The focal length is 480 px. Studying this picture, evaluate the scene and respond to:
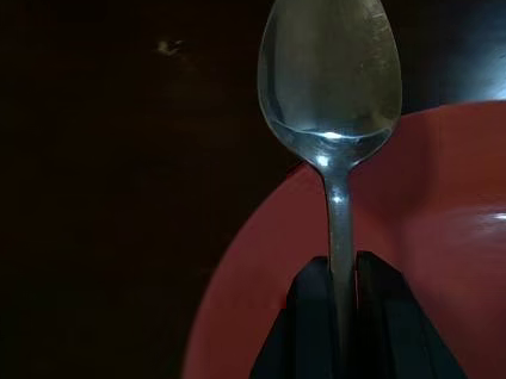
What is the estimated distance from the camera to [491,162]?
0.500ft

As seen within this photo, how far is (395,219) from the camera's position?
158 mm

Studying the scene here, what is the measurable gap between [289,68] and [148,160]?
0.110 metres

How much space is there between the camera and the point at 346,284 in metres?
0.094

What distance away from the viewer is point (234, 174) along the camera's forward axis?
0.653 feet

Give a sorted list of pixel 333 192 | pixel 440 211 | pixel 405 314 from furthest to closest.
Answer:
pixel 440 211, pixel 333 192, pixel 405 314

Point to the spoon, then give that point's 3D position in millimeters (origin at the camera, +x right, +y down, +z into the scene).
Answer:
[330,59], at (19, -32, 119)

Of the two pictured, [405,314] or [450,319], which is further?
[450,319]

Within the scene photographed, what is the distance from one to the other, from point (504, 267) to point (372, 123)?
70mm

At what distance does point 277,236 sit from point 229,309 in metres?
0.027

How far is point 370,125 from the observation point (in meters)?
0.117

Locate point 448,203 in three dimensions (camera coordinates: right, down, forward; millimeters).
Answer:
(65, 4, 156)

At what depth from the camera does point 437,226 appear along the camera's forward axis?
15.5 centimetres

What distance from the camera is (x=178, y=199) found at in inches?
7.93

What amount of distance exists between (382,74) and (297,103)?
23 mm

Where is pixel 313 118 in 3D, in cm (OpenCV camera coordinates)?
(1.5, -1.7, 11.7)

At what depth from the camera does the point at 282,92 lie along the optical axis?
122mm

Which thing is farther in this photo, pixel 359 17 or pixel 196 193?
pixel 196 193
